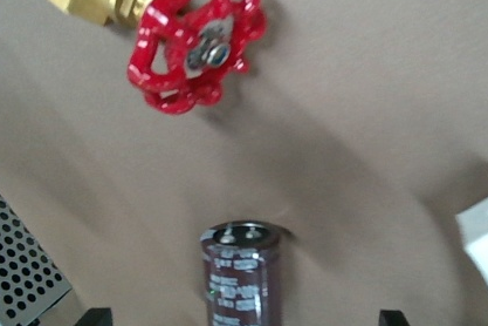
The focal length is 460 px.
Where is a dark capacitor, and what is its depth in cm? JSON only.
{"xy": [242, 287], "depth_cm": 16.3}
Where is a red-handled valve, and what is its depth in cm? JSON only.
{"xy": [193, 36], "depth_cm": 12.6}
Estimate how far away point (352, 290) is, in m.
0.186
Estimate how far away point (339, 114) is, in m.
0.167
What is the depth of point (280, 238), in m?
0.175
